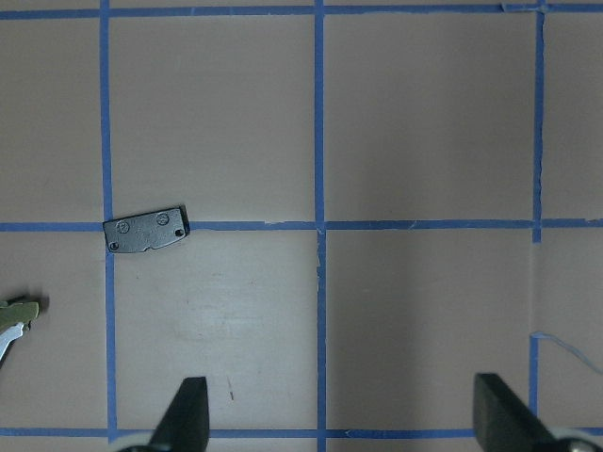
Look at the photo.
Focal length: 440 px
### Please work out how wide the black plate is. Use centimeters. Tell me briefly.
4.0 centimetres

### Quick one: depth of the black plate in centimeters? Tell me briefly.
Roughly 48.5 centimetres.

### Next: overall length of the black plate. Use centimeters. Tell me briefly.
It comes to about 9.4 centimetres.

